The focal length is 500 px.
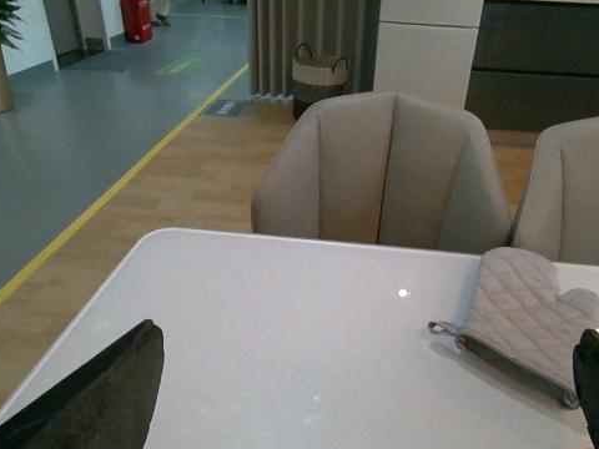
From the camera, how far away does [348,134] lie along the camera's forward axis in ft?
2.88

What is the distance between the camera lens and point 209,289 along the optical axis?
70.1 cm

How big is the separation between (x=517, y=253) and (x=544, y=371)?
0.24 m

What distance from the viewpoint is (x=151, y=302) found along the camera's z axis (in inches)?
26.61

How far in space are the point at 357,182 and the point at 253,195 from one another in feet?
0.62

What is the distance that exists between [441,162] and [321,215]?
0.776ft

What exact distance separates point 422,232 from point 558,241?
0.24 m

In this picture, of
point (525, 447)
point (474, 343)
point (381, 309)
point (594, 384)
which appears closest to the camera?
point (594, 384)

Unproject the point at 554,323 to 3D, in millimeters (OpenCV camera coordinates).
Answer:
(309, 120, 585)

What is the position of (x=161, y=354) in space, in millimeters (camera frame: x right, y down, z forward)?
(-28, 27, 102)

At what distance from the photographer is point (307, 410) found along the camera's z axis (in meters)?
0.51

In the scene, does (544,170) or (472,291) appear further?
(544,170)

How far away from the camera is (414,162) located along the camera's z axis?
0.88m

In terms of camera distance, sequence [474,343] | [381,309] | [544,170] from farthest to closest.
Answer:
[544,170]
[381,309]
[474,343]

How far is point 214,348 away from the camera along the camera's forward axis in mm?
596

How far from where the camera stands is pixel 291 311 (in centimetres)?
65.8

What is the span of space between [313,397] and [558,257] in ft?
1.89

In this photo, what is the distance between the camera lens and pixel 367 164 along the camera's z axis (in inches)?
35.21

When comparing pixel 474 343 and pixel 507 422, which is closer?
pixel 507 422

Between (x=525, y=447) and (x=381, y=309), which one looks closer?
(x=525, y=447)

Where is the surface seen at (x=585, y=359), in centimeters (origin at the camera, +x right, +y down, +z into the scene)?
(5.6, 2.6, 9.3)

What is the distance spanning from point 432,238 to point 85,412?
89.1cm

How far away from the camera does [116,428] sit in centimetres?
8.2
